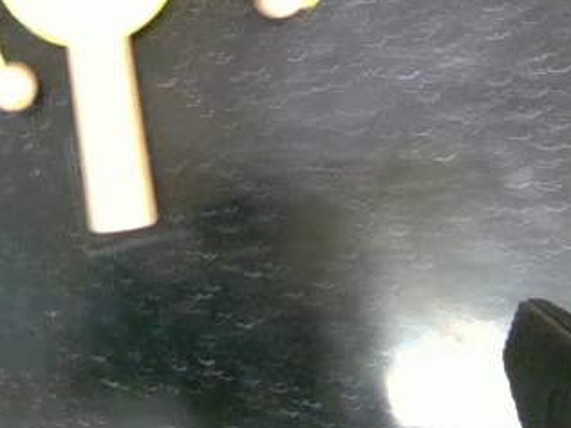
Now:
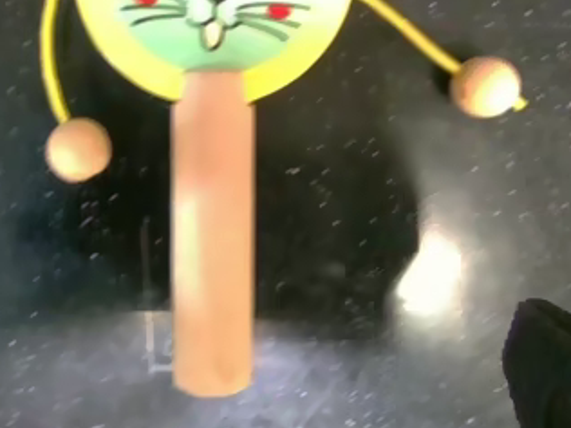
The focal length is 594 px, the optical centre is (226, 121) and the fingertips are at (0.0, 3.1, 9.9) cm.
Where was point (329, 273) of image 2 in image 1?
[212, 153]
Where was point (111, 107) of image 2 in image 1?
[35, 60]
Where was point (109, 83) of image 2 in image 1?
[32, 47]
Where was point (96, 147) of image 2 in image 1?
[26, 82]
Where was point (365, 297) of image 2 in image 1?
[244, 167]
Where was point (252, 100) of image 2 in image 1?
[126, 37]
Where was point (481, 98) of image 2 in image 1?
out of view
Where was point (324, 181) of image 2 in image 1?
[192, 88]
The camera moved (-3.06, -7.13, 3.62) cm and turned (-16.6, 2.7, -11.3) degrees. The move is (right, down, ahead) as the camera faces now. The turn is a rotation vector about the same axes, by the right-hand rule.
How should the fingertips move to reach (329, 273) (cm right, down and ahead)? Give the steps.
Match in image 1: (212, 153)
Lens distortion: small
With the camera's turn undone = (212, 153) rotated by (16.6, -2.7, 11.3) degrees = (194, -27)
Shift in y = -27 - 273 = -300 px
Pixels from centre = -27 - 121 = -148 px
Depth = (focal length * move down - pixels from centre * move ahead) / shift = (594 * (-7.13) - (-148) * 3.62) / (-300) = (-4235.22 - (-535.76)) / (-300) = -3699.46 / (-300) = 12.3 cm
Right of the camera = (x - centre x) * depth / focal length = (329 - 226) * 12.3 / 594 = 2.1 cm
Down from the camera = (y - centre y) * depth / focal length = (273 - 121) * 12.3 / 594 = 3.1 cm
From the fingertips = (right, down, depth) - fingertips = (2.1, 3.1, 12.3) - (0.0, 3.1, 9.9) = (2.1, 0.0, 2.4) cm
Between the fingers? no
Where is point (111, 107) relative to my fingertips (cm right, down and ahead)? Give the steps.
Match in image 1: (35, 60)
Lens distortion: small
With the camera's turn undone = (35, 60) rotated by (16.6, -2.7, 11.3) degrees = (21, -171)
Shift in y = -171 - 107 = -278 px
Pixels from centre = -171 - 121 = -292 px
Depth = (focal length * move down - pixels from centre * move ahead) / shift = (594 * (-7.13) - (-292) * 3.62) / (-278) = (-4235.22 - (-1057.04)) / (-278) = -3178.18 / (-278) = 11.4 cm
Right of the camera = (x - centre x) * depth / focal length = (111 - 226) * 11.4 / 594 = -2.2 cm
Down from the camera = (y - centre y) * depth / focal length = (107 - 121) * 11.4 / 594 = -0.3 cm
From the fingertips = (right, down, depth) - fingertips = (-2.2, -0.3, 11.4) - (0.0, 3.1, 9.9) = (-2.2, -3.4, 1.5) cm
Between the fingers? no
